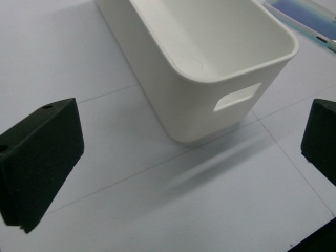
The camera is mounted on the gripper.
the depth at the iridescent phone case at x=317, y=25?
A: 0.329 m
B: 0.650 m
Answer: A
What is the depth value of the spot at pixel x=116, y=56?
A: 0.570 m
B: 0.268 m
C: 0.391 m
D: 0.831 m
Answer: B
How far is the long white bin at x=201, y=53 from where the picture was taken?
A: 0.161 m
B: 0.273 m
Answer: B
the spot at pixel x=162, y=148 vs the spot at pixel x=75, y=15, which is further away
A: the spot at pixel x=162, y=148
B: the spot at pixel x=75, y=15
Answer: B
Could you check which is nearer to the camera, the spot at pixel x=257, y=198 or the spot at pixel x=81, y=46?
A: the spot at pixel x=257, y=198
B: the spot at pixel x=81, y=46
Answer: A
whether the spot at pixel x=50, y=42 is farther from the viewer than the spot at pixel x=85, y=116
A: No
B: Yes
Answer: B
